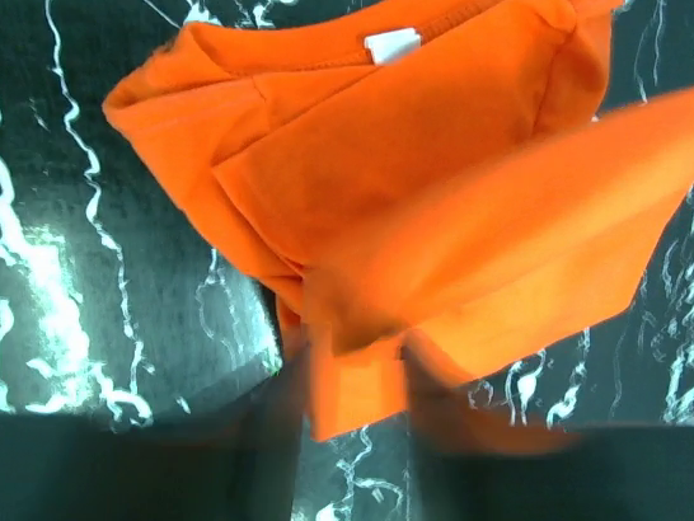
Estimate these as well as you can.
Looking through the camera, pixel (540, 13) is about 0.248m away.
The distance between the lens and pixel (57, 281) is 0.231m.
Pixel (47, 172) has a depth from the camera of 0.220m.
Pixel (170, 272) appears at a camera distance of 0.245m.
